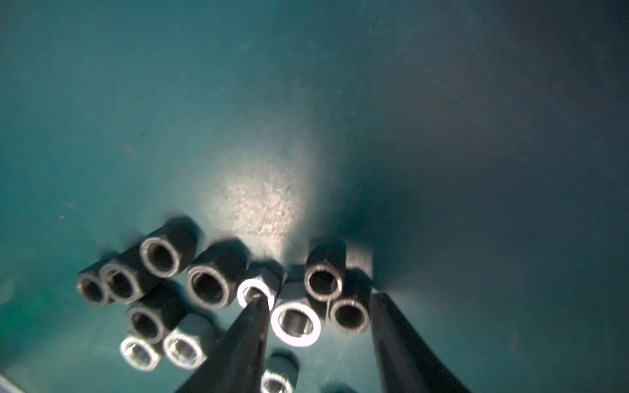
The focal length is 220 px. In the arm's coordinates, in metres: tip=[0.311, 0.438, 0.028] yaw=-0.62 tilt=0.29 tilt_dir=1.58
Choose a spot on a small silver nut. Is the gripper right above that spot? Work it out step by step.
Small silver nut: pixel (244, 290)
Where the gripper would land: (325, 313)
Error right in the picture ≈ -0.040 m
Error up in the picture ≈ 0.004 m
Picture right, in the arm's axes = (cos(yaw), sin(yaw)) = (cos(-0.62), sin(-0.62)) = (0.814, -0.581)
Picture up, in the arm's axes = (-sin(yaw), cos(yaw)) = (0.581, 0.814)
Move = error right * picture right + error up * picture up = -0.040 * (0.814, -0.581) + 0.004 * (0.581, 0.814) = (-0.030, 0.026) m
New position = tip + move = (0.311, 0.438) + (-0.030, 0.026) = (0.281, 0.464) m
Distance to move = sqrt((-0.030)^2 + 0.026^2) = 0.040 m
Lined up (within 0.02 m)? 0.040 >= 0.02, so no
